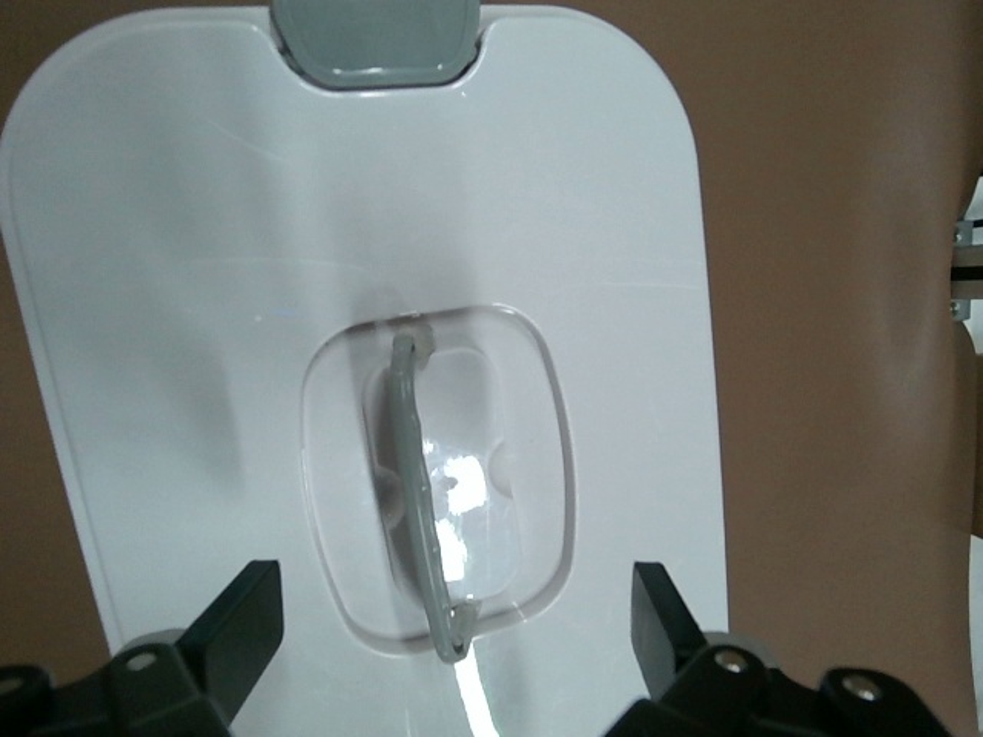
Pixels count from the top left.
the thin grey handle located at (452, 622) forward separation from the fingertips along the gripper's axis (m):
0.07
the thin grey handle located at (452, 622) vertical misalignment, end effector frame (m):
down: 0.05
